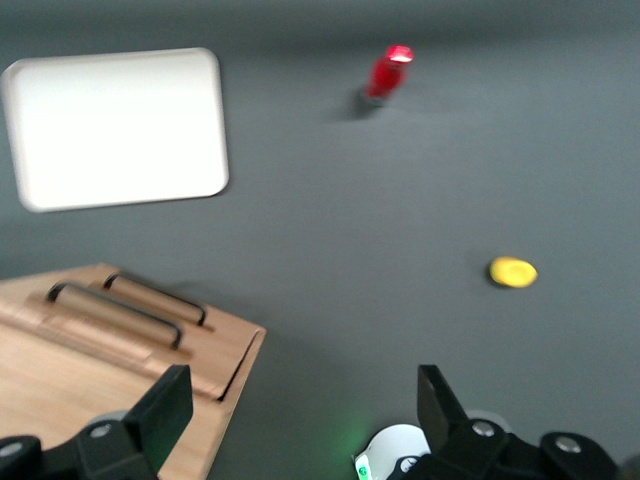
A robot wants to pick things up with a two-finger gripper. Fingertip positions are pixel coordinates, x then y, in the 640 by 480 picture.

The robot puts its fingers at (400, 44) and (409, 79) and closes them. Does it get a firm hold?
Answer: Yes

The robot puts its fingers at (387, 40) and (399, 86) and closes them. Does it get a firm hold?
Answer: Yes

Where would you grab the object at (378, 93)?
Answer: [[377, 55], [408, 76]]

